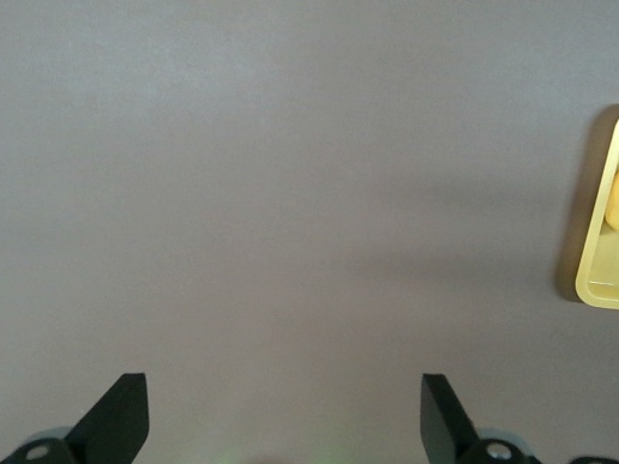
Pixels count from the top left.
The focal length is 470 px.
the spot at column 326, row 83 distance to camera:
57 cm
the spot at column 510, row 324 z-depth:
63 cm
the spot at column 294, row 169 z-depth:
60 cm
distance the spot at column 510, row 324 to the spot at column 226, row 411:
42 cm
